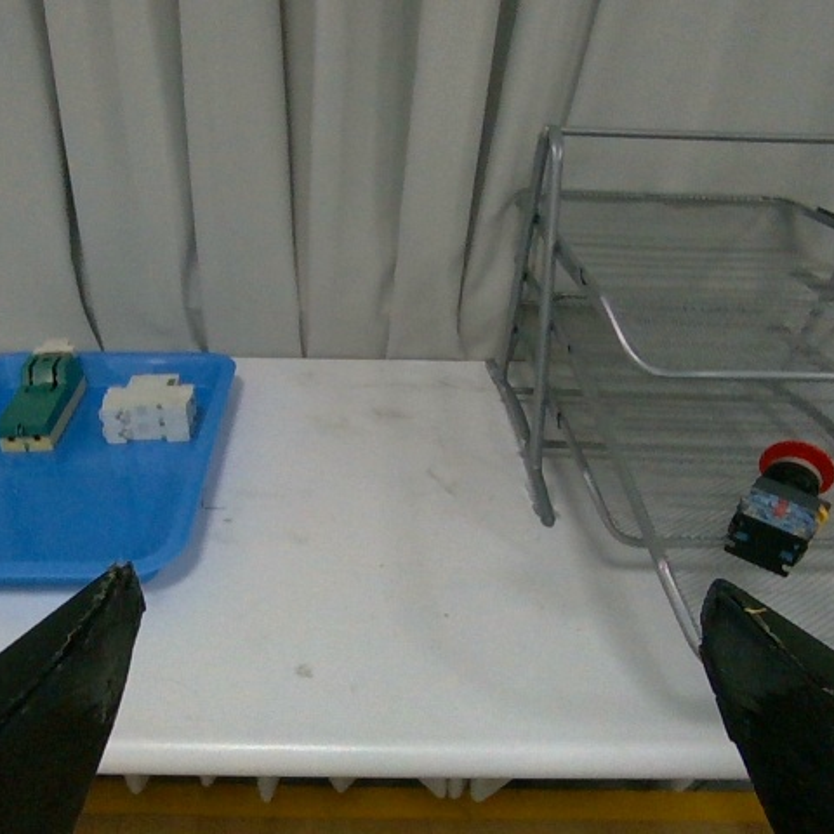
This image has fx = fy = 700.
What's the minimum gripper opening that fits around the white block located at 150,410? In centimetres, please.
8cm.
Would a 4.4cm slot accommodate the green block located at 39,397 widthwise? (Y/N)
N.
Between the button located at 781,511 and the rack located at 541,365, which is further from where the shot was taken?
The rack.
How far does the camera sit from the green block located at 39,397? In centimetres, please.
63cm.
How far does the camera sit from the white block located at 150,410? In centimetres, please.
61cm.
